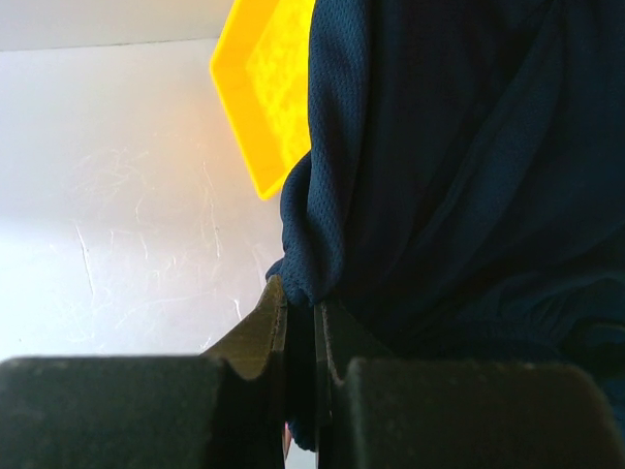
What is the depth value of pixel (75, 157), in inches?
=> 23.0 inches.
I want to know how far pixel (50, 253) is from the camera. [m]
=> 0.547 meters.
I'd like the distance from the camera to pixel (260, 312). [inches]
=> 4.2 inches.
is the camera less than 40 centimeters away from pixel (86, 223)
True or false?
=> False.
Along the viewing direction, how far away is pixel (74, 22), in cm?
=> 56.1 centimeters.
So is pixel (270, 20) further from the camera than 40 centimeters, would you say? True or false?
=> True.
